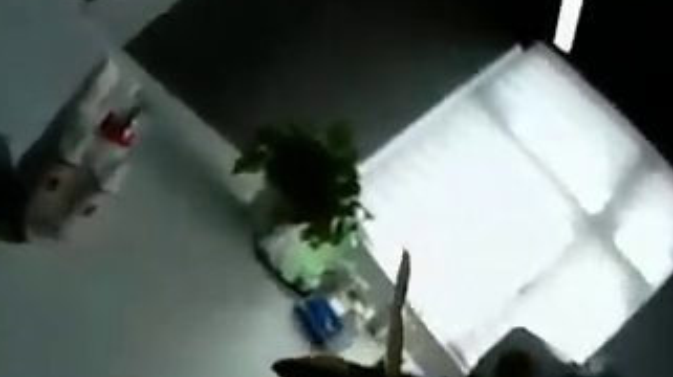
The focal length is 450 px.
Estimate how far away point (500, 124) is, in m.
2.768
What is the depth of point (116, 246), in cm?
48.2
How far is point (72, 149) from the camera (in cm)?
34.1
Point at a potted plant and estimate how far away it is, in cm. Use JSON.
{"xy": [309, 208], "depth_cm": 117.3}
